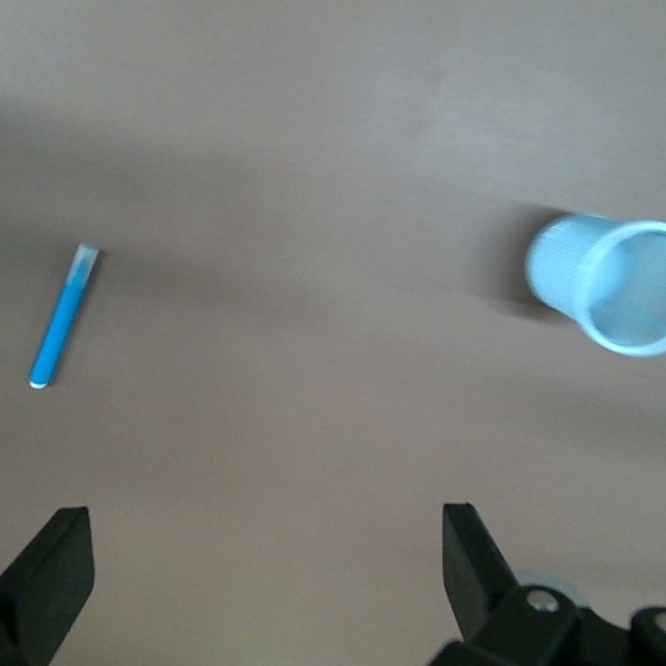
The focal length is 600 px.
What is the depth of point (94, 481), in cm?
53.6
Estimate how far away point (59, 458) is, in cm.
53.0
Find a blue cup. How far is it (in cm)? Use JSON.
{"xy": [637, 281], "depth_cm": 46.0}
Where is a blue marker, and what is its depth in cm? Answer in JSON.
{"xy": [59, 327], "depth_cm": 48.8}
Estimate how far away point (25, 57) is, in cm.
44.1
